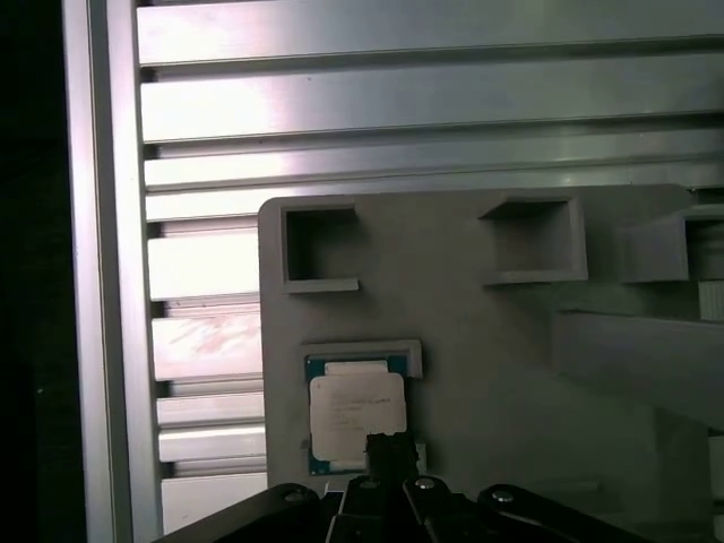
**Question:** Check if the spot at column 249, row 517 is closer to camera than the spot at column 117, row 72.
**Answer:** Yes.

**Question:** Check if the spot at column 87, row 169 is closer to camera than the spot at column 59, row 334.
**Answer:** Yes.

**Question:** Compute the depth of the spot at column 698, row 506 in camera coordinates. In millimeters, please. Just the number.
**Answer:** 219

